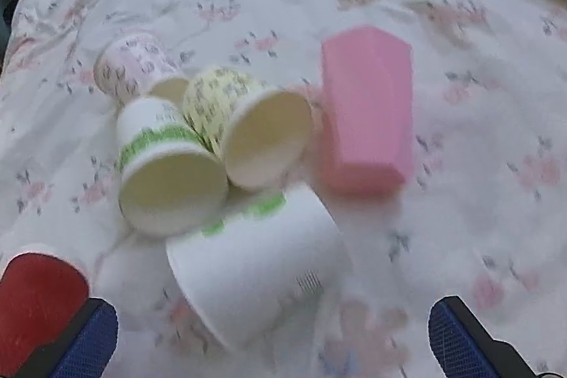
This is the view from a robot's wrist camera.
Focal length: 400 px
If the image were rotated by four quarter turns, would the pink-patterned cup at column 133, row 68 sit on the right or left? left
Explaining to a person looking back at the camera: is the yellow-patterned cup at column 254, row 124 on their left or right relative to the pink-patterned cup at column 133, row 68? left
